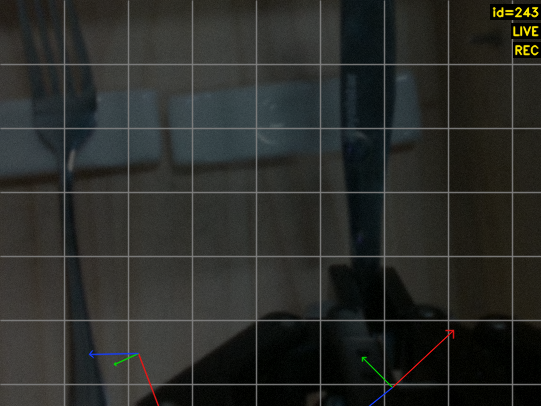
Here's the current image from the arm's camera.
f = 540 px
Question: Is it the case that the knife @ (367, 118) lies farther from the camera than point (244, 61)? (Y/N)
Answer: N

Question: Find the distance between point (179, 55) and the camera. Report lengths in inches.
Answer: Roughly 9.8 inches.

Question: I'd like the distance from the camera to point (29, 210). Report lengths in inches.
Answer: I'd estimate 9.5 inches.

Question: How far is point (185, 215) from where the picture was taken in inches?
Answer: About 9.7 inches from the camera.

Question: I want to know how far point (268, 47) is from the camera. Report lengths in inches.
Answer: It's about 9.9 inches away.

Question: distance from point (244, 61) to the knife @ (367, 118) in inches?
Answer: About 4.1 inches, straight-line.

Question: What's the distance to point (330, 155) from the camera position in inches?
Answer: Estimated at 9.9 inches.

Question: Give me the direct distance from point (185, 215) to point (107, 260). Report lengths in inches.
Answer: About 1.6 inches, straight-line.

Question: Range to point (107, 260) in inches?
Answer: About 9.6 inches from the camera.

